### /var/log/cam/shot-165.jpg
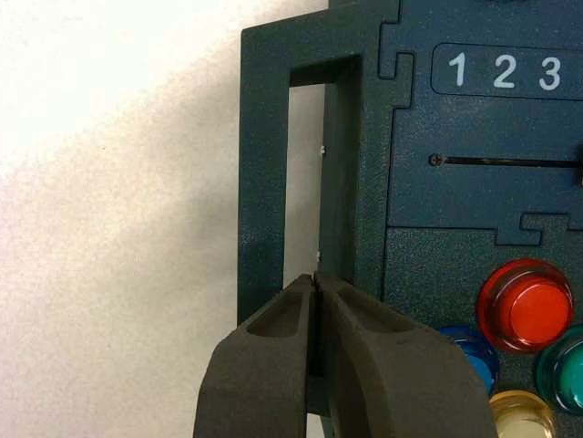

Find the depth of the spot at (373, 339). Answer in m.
0.085
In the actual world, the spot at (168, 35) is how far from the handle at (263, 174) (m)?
0.108
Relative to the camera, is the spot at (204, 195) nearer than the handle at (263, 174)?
No.
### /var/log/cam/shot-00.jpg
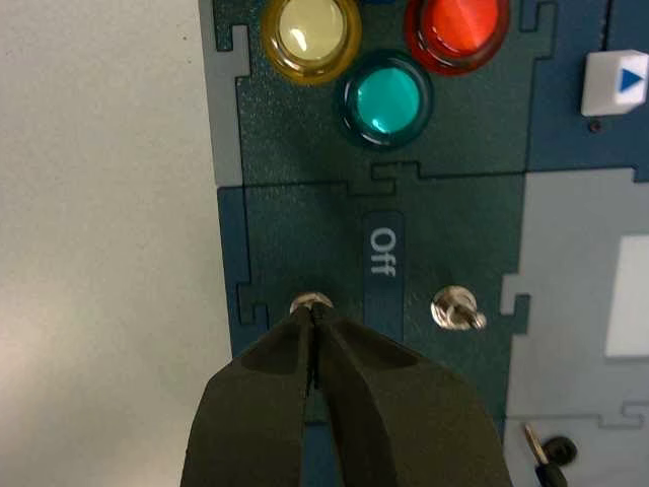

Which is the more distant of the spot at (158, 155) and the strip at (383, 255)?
spot at (158, 155)
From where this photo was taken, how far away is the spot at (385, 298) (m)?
0.166
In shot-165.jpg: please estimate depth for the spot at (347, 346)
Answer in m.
0.093
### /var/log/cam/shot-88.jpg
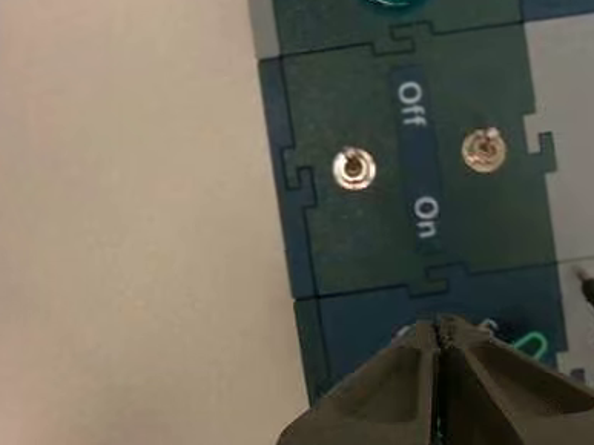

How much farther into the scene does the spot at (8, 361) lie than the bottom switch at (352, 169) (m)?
0.117
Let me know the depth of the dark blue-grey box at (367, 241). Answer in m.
0.266
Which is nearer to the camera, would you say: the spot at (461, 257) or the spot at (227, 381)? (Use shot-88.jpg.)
spot at (461, 257)
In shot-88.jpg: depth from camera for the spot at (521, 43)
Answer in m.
0.256
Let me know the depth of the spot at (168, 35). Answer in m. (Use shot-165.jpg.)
0.179
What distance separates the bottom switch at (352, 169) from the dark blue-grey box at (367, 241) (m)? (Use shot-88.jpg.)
0.030
